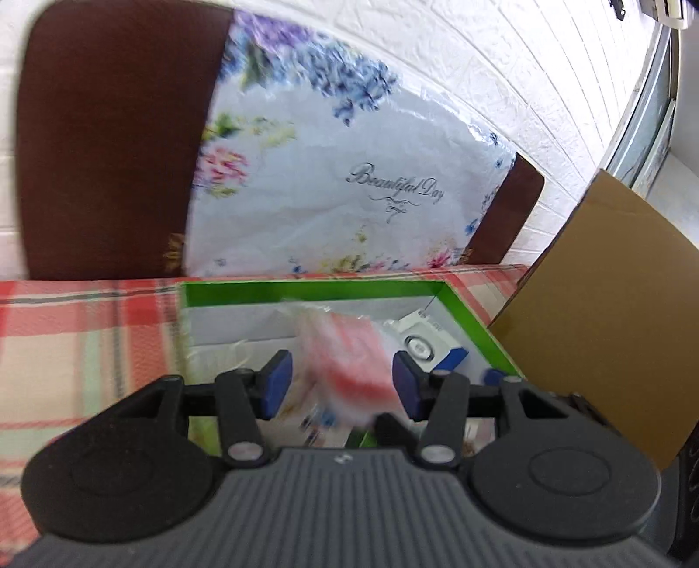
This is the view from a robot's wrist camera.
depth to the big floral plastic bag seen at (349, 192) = 346 millimeters
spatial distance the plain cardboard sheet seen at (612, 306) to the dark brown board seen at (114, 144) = 444 millimeters
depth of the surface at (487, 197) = 501 millimeters
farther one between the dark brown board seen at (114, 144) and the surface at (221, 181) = the surface at (221, 181)
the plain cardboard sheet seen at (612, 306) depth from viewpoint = 223 millimeters
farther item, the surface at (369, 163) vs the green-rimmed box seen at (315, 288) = the surface at (369, 163)
